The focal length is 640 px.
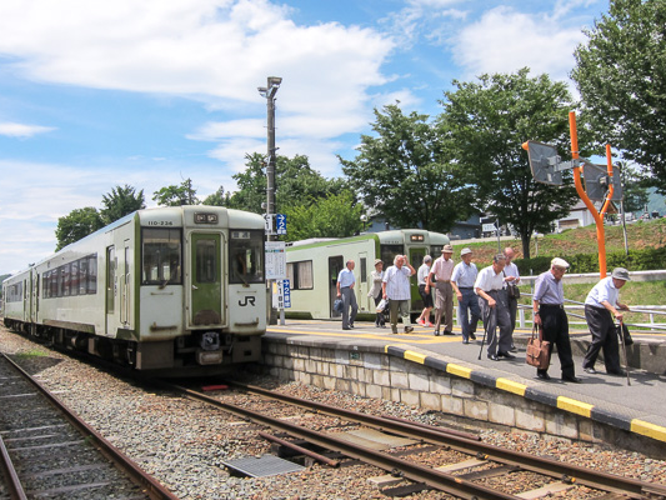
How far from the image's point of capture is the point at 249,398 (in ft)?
35.3

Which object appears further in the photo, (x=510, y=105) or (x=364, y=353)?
(x=510, y=105)

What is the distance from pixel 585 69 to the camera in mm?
23766

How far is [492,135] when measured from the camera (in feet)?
91.0

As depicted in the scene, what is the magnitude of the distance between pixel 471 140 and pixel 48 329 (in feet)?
61.7

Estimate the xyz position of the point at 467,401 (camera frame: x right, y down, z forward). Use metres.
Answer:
(1.68, 1.89, 7.91)

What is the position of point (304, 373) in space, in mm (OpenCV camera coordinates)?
(-538, 2307, 11940)

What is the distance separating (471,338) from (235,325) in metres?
4.34

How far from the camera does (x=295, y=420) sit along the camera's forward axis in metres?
8.64

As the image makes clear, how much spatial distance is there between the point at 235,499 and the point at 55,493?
1715 millimetres

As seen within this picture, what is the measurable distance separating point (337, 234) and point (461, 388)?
29299 millimetres

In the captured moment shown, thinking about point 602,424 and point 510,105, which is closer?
point 602,424

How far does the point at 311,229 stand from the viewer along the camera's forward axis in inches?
1500

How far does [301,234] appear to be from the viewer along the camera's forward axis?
39.0 meters

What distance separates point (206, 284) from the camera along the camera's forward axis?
38.7 feet

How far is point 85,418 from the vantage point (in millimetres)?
9143

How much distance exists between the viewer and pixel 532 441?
6.81 meters

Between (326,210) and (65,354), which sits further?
(326,210)

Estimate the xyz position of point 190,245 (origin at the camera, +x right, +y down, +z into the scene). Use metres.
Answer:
(-2.62, -0.08, 11.71)

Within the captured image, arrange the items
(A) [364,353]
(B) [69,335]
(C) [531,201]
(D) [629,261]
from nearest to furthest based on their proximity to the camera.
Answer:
(A) [364,353] < (B) [69,335] < (D) [629,261] < (C) [531,201]

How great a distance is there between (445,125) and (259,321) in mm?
19823

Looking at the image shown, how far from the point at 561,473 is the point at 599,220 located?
4566 millimetres

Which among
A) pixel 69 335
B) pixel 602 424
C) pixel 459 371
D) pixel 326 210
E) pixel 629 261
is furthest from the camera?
pixel 326 210
